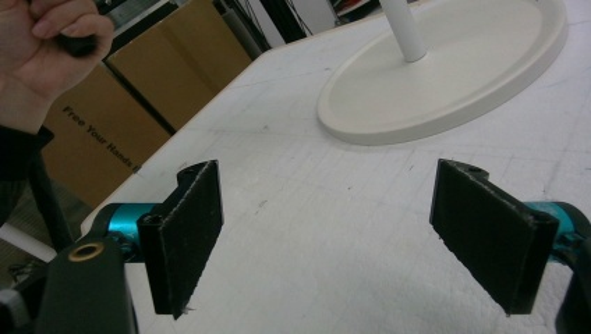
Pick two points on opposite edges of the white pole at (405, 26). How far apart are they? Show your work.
Real span ≈ 1.8 cm
Edge pixels: (393, 32), (414, 23)
Span in the image = sqrt((414 - 393)^2 + (32 - 23)^2) = 23 px
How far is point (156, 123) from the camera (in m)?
1.846
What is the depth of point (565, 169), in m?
0.143
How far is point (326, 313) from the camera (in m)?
0.158
